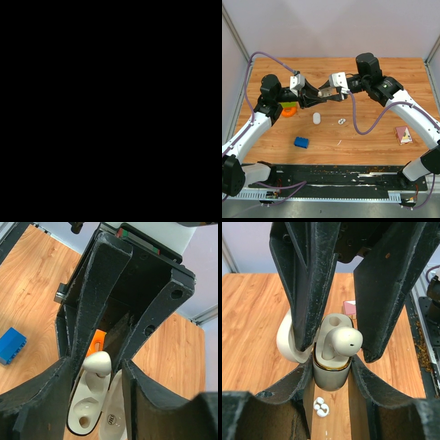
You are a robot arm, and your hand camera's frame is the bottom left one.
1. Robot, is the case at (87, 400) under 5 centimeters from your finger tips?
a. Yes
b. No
a
